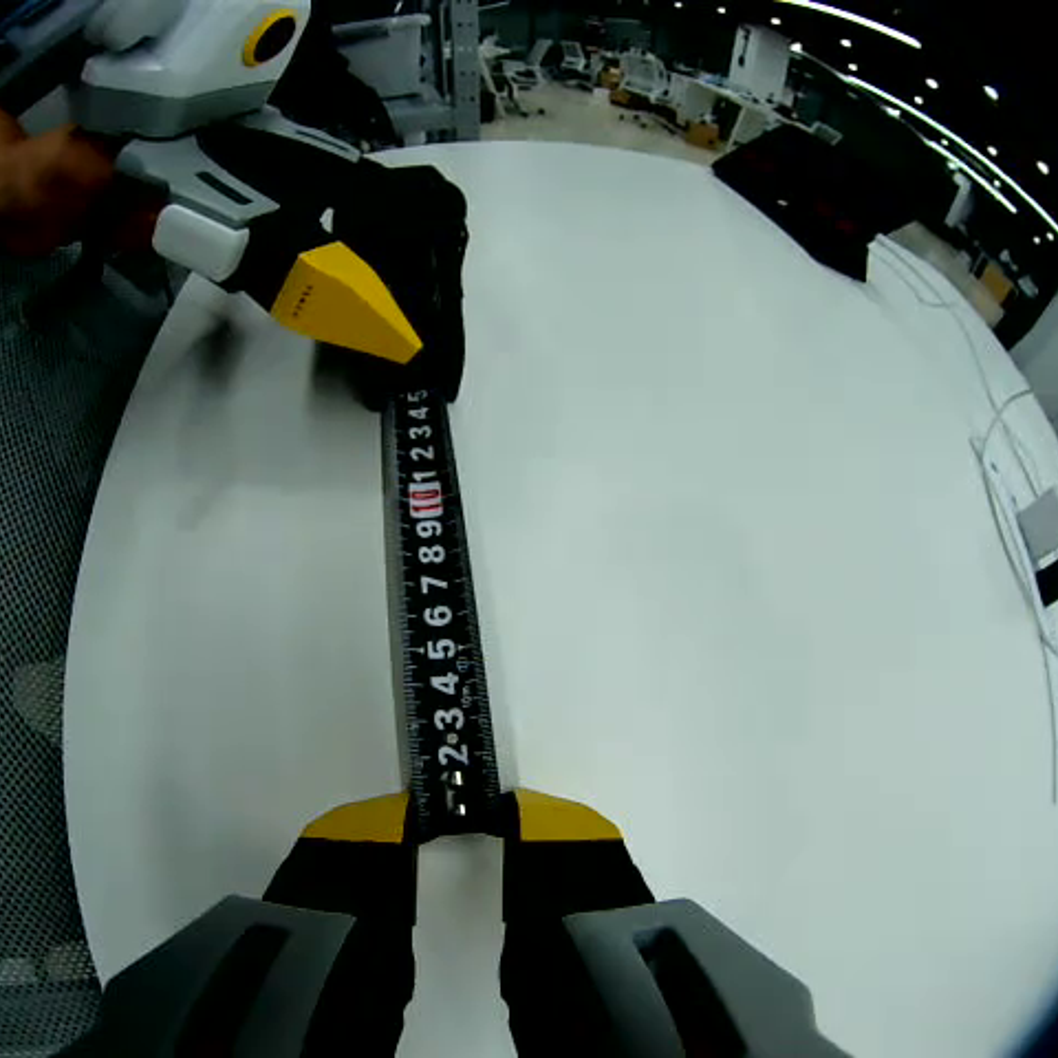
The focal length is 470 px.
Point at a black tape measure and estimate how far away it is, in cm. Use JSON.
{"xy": [452, 781], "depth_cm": 10.8}
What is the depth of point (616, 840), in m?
0.08
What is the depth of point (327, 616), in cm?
14.9
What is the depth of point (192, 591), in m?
0.15
